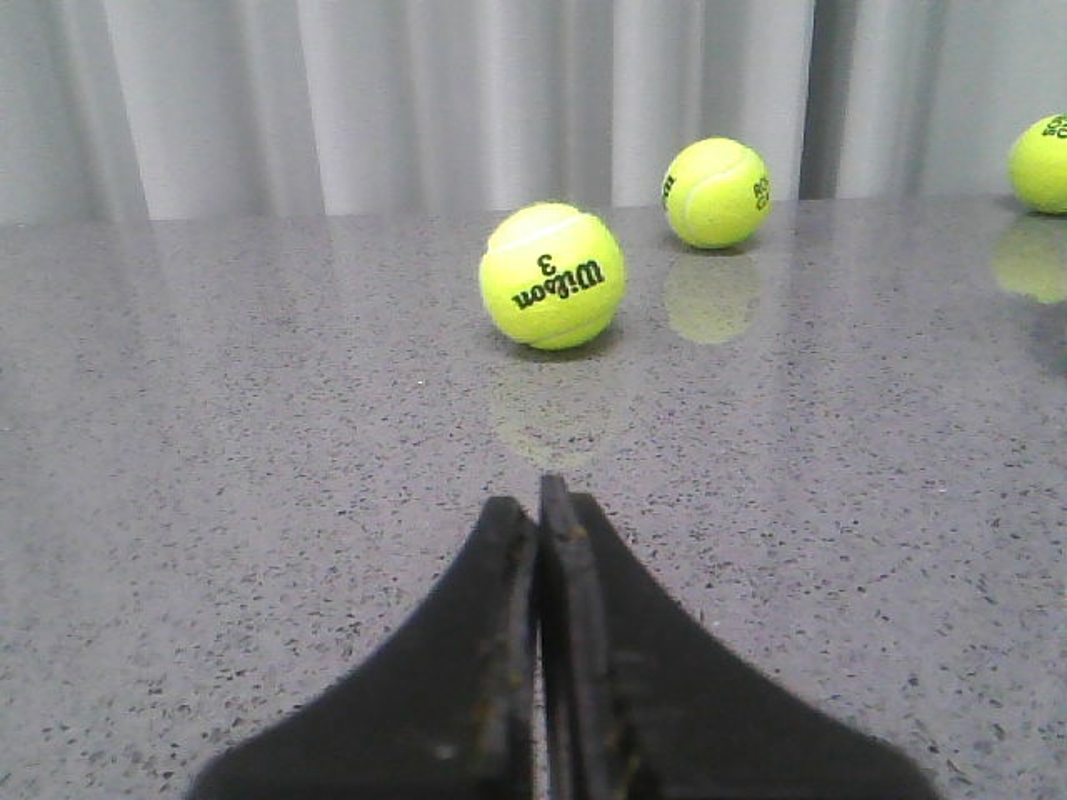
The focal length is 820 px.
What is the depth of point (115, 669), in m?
0.21
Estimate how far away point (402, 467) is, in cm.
29.4
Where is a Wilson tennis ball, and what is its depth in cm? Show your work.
Pixel: (1039, 150)
Edge pixels: (1037, 122), (1037, 209)
Size in pixels = 209 - 122 = 87 px
Actual size ~ 5.7 cm
Distance = focal length * actual size / size in pixels = 820 * 5.7 / 87 = 53.7 cm
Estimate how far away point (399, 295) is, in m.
0.47
